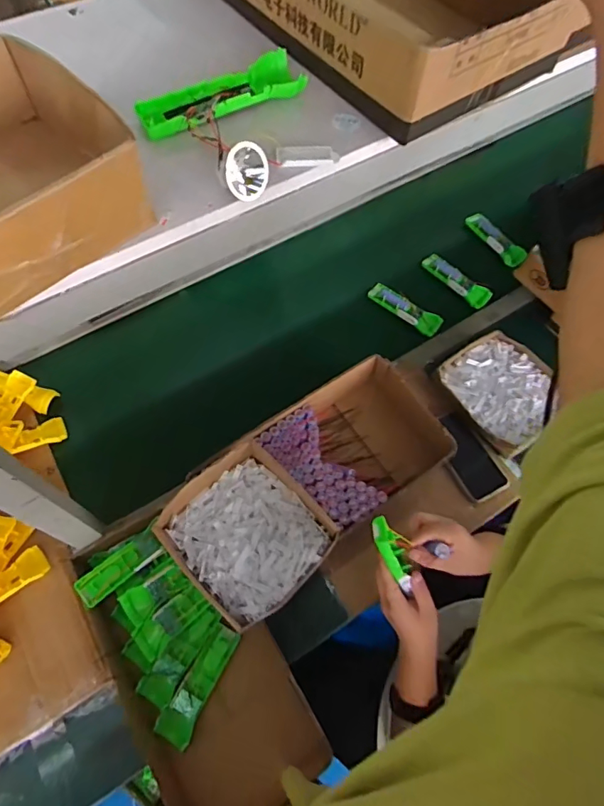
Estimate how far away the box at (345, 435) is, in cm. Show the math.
Edge pixels: (283, 467), (404, 379)
Physical size ≈ 26.7 cm
Size in pixels = √((404 − 283)² + (467 − 379)²) = 150 px
Focal length ≈ 480 px
Depth = focal length × physical size ÷ size in pixels = 480 × 26.7 ÷ 150 = 85.4 cm
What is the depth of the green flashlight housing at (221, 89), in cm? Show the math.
Edge pixels: (142, 129), (306, 74)
Physical size ≈ 16.5 cm
Size in pixels = √((306 − 142)² + (129 − 74)²) = 173 px
Depth = focal length × physical size ÷ size in pixels = 480 × 16.5 ÷ 173 = 45.8 cm
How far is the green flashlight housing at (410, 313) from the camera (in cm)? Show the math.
Edge pixels: (369, 290), (440, 330)
Physical size ≈ 17.5 cm
Size in pixels = √((440 − 369)² + (330 − 290)²) = 81 px
Depth = focal length × physical size ÷ size in pixels = 480 × 17.5 ÷ 81 = 103.7 cm
